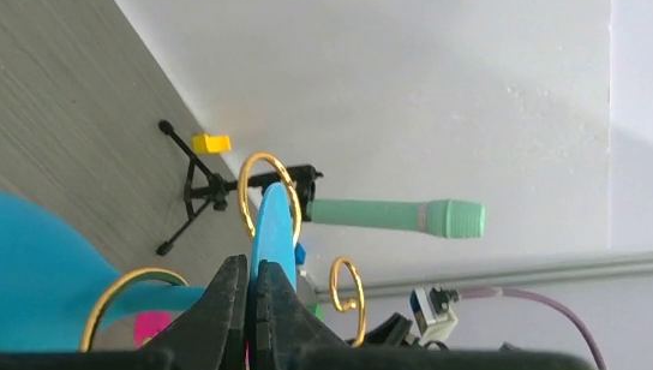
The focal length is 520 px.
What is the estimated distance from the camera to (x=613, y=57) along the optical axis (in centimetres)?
73.3

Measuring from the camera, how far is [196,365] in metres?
0.072

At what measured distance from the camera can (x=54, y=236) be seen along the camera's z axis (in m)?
0.169

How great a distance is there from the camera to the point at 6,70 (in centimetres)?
49.4

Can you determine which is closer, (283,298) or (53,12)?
(283,298)

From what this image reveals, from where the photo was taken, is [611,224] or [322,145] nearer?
[322,145]

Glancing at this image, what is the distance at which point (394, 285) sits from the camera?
45.28 inches

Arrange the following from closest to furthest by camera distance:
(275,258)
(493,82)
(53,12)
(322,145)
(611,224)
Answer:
(275,258) → (53,12) → (493,82) → (322,145) → (611,224)

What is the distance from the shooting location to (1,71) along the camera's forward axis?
48.7cm

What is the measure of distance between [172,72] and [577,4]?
0.553 meters

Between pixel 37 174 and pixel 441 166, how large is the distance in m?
0.625

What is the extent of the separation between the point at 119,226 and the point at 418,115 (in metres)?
0.472

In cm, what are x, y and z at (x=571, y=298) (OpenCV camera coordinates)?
(45.3, 21.3, 102.2)

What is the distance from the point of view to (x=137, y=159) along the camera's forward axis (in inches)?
26.17

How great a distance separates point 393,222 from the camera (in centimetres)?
62.0

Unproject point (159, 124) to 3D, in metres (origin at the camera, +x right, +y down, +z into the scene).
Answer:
(-0.241, -0.087, 0.724)

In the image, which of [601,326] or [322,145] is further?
[601,326]

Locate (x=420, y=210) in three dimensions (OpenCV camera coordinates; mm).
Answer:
(105, 30, 608)

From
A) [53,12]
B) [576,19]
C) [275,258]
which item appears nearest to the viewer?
[275,258]

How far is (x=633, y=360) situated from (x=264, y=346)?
39.99 inches

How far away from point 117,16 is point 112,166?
0.215 m

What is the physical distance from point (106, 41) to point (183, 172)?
0.701 ft

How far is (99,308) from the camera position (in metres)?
0.159
